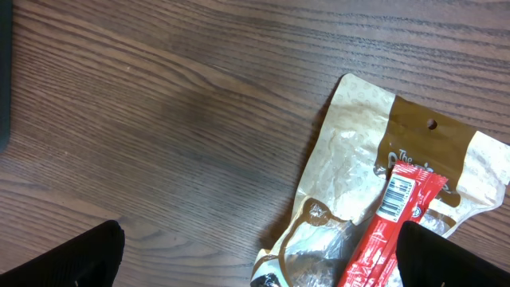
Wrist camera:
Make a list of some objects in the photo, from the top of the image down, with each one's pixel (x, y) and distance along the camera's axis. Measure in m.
1. brown plastic snack bag: [366, 127]; 0.198 m
2. red snack wrapper: [409, 190]; 0.177 m
3. black plastic object: [92, 258]; 0.077 m
4. black plastic object: [425, 258]; 0.079 m

